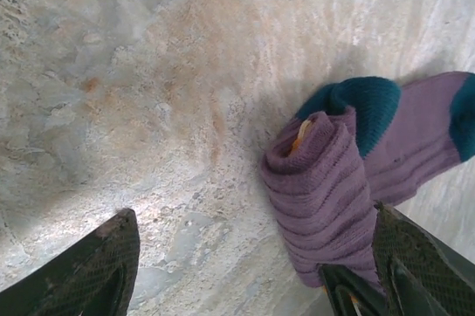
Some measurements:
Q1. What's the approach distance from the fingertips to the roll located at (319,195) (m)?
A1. Approx. 0.038 m.

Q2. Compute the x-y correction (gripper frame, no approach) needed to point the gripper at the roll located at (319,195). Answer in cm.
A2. It's 2.6 cm right and 2.2 cm down.

